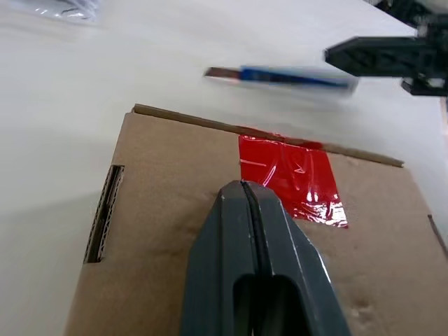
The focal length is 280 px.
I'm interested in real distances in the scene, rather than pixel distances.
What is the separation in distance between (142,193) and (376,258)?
9.0 centimetres

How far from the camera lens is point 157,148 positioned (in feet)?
0.35

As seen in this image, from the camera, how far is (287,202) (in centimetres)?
10.8

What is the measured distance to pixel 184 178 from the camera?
0.10 m

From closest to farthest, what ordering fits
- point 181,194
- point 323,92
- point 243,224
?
point 243,224 → point 181,194 → point 323,92

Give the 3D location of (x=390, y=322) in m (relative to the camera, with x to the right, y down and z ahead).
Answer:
(0.055, 0.050, 0.089)

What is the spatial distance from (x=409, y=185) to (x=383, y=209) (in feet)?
0.07

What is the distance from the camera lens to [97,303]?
7.2 centimetres

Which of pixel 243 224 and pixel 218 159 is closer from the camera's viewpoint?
pixel 243 224

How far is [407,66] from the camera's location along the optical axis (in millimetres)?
181

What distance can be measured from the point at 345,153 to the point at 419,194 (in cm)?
3.8

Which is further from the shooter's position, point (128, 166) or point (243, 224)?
point (128, 166)

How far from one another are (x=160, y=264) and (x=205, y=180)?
3.6 centimetres

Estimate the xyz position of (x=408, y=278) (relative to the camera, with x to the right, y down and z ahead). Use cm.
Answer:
(6.9, 4.1, 10.1)

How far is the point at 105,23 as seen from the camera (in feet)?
0.75

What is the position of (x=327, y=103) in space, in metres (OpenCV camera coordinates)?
(0.089, -0.056, 0.237)

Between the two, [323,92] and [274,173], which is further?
[323,92]

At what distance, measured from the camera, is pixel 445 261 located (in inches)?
4.24

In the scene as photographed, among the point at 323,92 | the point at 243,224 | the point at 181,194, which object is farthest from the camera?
the point at 323,92

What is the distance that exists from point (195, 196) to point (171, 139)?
2.7cm

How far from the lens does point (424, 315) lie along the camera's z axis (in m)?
0.09

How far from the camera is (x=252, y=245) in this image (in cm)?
6.4

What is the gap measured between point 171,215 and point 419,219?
0.347 feet
